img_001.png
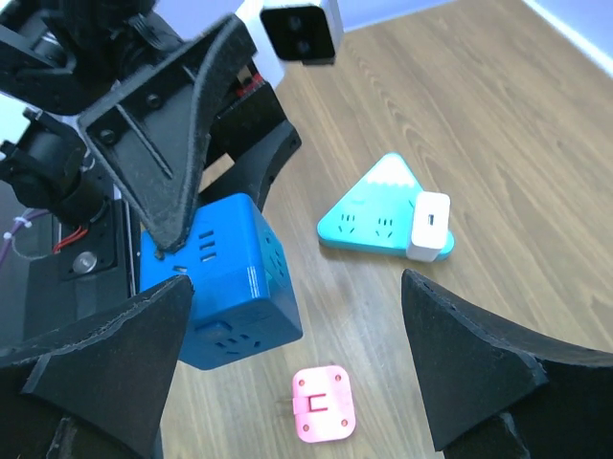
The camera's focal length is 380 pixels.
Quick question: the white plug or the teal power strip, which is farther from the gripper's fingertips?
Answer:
the teal power strip
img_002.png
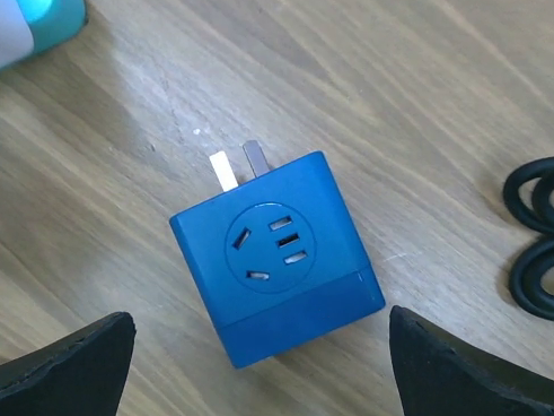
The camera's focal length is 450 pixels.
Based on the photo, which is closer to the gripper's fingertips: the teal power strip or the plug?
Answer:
the plug
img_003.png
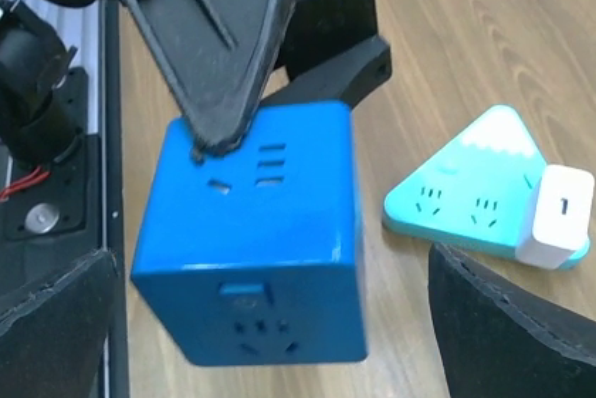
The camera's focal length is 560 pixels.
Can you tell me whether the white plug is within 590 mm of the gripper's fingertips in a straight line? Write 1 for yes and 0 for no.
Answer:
1
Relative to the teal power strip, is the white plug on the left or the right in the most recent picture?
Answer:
right
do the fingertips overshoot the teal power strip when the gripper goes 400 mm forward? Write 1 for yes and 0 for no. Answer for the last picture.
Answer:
1
